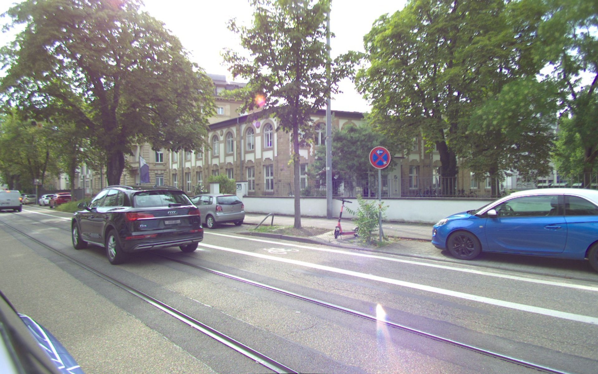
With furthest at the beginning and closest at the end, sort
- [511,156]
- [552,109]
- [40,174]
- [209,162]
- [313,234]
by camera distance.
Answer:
1. [40,174]
2. [209,162]
3. [511,156]
4. [552,109]
5. [313,234]

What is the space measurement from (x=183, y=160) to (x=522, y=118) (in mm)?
31935

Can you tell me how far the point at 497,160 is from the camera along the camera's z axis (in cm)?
1709

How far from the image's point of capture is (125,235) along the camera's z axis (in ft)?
19.6

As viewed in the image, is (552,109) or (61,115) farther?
(61,115)

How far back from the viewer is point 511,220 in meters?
6.15

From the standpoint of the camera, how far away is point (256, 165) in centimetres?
2756

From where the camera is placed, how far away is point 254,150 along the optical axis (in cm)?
2771

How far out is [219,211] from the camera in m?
6.25

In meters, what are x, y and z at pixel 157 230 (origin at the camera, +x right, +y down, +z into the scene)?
(-2.37, 0.76, 5.40)

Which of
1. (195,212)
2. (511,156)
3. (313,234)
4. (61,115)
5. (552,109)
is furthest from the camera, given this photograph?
(61,115)

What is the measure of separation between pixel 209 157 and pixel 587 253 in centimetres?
3092

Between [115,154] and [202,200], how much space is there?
766 inches

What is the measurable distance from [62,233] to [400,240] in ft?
41.3

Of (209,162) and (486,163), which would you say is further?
(209,162)

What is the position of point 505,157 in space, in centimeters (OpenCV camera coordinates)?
(1289, -168, 1902)

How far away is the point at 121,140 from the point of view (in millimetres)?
22471

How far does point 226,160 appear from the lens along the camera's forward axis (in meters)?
30.6

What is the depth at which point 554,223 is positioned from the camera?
18.6 ft

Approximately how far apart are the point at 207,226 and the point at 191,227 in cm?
33

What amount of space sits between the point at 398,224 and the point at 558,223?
6.56 meters

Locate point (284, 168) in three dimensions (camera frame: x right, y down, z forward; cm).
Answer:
(-81, -137, 2533)

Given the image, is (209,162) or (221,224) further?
(209,162)
